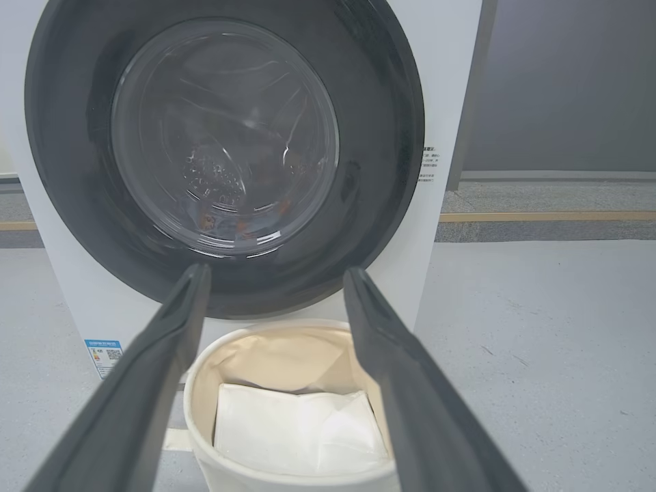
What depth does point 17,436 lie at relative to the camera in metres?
0.557

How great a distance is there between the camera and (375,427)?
53.6 cm

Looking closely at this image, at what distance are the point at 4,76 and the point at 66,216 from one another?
182 mm

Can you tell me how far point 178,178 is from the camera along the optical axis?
476 mm

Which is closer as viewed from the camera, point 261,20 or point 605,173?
point 261,20

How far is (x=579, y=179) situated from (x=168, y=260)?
1.675m

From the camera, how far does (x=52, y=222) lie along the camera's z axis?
17.85 inches

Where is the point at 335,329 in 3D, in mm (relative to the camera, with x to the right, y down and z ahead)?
(11, 138, 561)

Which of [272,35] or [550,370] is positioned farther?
[550,370]

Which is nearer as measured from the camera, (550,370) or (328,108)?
(328,108)

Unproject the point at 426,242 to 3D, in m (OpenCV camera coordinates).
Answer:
(0.146, -0.005, 0.522)

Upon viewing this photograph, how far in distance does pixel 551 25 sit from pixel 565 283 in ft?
2.927

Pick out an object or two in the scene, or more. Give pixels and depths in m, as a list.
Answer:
- washing machine door [57, 171]: 0.379 m

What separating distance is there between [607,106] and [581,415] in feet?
4.003

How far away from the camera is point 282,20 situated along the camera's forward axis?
34.8cm

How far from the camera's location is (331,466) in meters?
0.500

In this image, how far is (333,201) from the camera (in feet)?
1.498

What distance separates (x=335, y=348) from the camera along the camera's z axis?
575 millimetres
